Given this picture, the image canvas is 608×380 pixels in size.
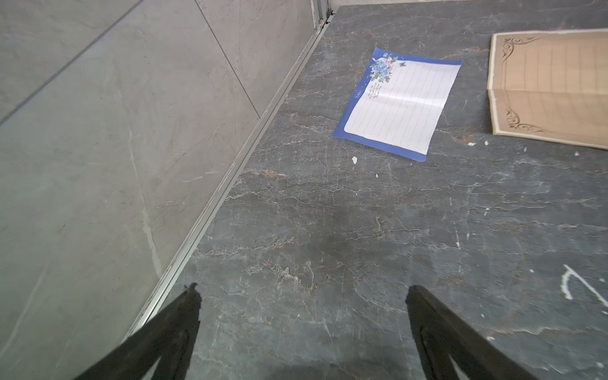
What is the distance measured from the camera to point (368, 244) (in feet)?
0.721

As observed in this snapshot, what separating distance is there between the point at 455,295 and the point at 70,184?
37.2cm

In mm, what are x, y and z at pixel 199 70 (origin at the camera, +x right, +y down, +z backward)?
(-142, -142, -290)

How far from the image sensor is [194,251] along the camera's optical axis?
0.884 feet

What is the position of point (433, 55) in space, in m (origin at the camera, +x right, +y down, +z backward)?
(0.192, -0.174, -0.313)

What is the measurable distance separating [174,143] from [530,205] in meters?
0.404

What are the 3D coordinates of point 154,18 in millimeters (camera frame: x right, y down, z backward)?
(-163, -167, -232)

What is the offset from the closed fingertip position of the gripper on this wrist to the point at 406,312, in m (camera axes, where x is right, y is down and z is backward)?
(0.090, 0.057, -0.091)

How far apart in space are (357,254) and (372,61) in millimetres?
281

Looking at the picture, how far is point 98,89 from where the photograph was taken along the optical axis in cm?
20.8

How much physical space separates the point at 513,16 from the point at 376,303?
422mm

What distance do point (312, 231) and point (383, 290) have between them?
89mm

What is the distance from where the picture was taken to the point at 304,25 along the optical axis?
0.461 meters

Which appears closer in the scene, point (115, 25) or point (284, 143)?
point (115, 25)

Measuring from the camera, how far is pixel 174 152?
290 mm

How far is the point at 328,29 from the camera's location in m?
0.414

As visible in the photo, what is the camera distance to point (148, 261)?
0.974 ft

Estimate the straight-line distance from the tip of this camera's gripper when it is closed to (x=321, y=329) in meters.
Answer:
0.129

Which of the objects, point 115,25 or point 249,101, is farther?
point 249,101

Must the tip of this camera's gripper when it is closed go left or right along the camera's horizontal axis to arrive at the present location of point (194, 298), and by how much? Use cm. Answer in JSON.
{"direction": "left", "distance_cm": 4.8}

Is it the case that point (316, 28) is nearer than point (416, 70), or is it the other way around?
point (416, 70)

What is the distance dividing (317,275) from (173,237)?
0.759ft

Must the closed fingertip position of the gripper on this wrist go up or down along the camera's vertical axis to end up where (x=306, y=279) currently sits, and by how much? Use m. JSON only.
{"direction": "down", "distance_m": 0.044}

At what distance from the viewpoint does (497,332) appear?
6.55 inches

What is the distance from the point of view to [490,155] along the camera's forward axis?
0.750ft

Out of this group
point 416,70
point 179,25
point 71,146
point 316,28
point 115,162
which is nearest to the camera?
point 71,146

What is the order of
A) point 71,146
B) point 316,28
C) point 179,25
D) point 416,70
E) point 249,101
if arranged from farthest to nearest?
point 316,28 → point 249,101 → point 416,70 → point 179,25 → point 71,146
